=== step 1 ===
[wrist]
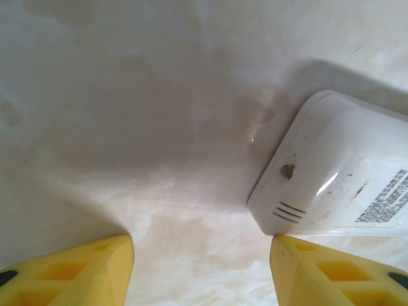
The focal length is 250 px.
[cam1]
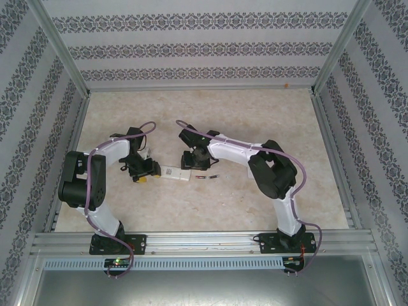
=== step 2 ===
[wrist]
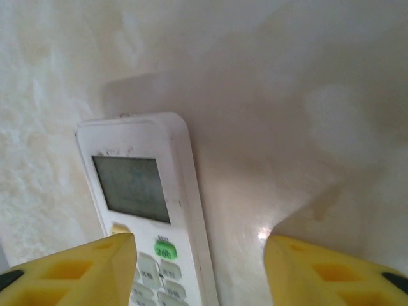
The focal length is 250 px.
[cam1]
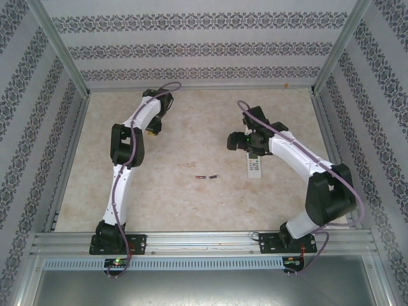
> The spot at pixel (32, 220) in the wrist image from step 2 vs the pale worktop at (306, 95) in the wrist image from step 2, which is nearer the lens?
pale worktop at (306, 95) in the wrist image from step 2
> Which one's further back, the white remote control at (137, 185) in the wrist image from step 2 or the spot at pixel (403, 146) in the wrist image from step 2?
white remote control at (137, 185) in the wrist image from step 2
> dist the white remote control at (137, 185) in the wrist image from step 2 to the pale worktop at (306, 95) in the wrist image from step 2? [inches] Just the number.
2.6
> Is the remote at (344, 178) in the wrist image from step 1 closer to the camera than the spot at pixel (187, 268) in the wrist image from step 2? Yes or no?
yes
